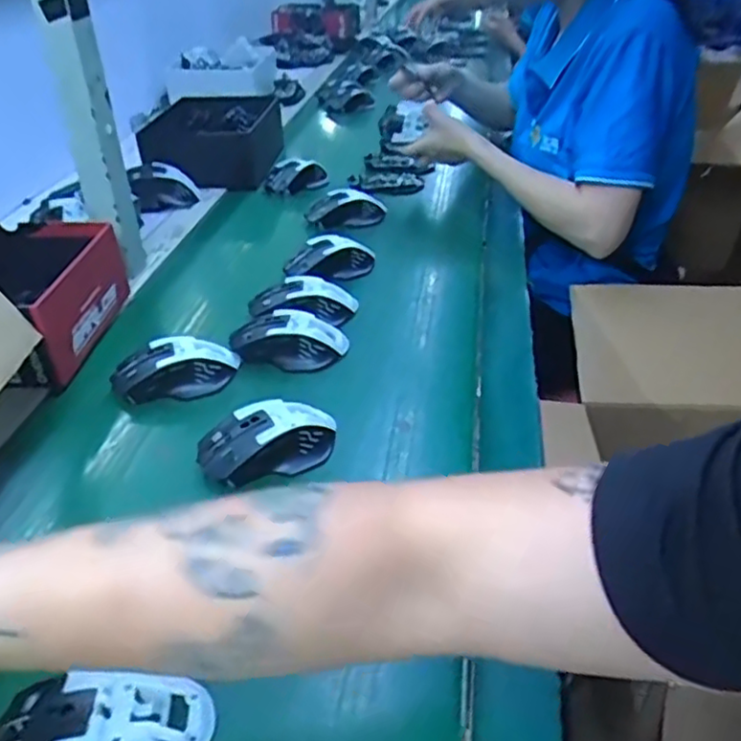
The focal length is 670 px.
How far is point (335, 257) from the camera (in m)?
0.80
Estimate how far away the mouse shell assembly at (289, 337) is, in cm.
67.0
